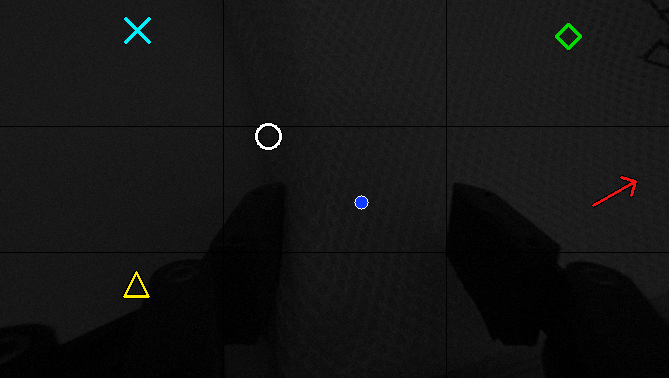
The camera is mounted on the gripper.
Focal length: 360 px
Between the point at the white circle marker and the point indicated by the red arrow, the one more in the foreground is the point at the white circle marker.
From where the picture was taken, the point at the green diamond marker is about sixteen centimetres away.
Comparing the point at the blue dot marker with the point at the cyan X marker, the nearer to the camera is the point at the blue dot marker.
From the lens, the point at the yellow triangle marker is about ten centimetres away.
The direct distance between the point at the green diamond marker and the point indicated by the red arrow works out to seven centimetres.
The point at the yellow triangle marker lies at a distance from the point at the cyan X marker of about ten centimetres.
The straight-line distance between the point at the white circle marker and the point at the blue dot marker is three centimetres.
